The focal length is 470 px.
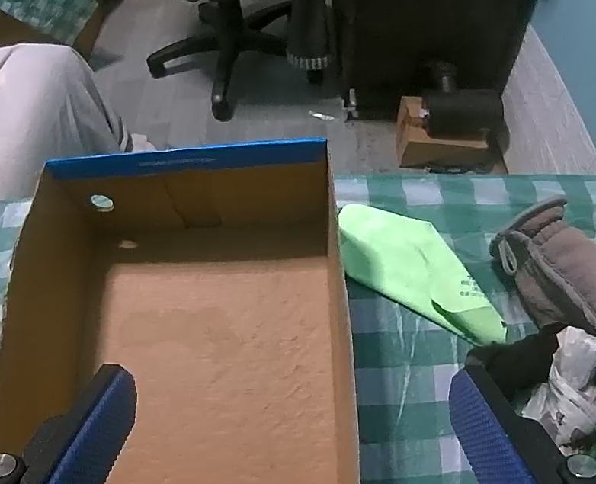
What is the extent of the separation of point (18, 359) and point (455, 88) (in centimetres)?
120.7

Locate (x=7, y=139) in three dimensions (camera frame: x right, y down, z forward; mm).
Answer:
(-614, -219, 838)

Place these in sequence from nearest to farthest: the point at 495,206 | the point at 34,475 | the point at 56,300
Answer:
the point at 34,475
the point at 56,300
the point at 495,206

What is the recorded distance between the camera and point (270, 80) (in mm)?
1493

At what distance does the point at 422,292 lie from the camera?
15.12 inches

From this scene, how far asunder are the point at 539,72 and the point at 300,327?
3.277 ft

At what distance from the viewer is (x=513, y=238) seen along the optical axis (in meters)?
0.35

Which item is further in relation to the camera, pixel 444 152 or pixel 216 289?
pixel 444 152

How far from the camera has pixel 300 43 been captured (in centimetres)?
127.0

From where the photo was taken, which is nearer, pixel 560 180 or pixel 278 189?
pixel 278 189

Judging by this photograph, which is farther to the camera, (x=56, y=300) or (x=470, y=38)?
(x=470, y=38)

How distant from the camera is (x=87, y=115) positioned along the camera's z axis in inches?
42.98

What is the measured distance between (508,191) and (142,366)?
1.243 ft

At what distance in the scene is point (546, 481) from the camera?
6.8 centimetres

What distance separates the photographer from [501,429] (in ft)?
0.28

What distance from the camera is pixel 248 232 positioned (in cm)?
41.7

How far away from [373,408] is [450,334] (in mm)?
90

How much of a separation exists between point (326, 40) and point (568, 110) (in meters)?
0.70

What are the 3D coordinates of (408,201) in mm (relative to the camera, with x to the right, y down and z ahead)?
(104, -38, 431)

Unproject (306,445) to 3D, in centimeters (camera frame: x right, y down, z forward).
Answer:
(0.6, 15.3, 33.1)

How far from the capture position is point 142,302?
15.32 inches

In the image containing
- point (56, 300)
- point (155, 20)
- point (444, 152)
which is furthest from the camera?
point (155, 20)

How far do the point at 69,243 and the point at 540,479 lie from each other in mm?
382
